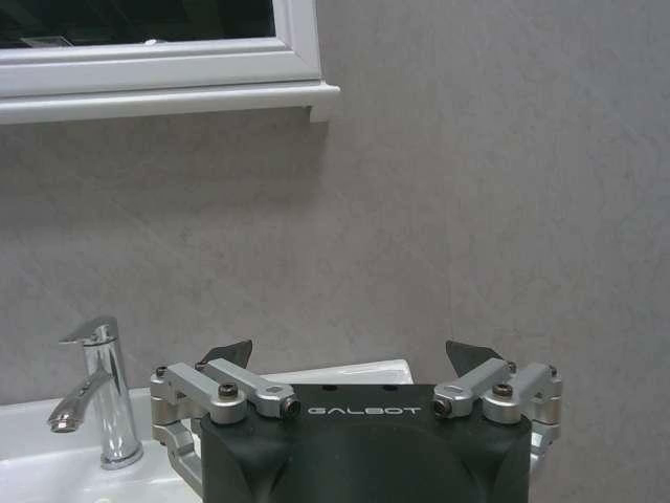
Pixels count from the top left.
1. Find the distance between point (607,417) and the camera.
25.3 inches
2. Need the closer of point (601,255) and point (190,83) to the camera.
Point (190,83)
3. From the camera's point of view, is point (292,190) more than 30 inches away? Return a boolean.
False
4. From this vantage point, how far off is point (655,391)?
25.4 inches
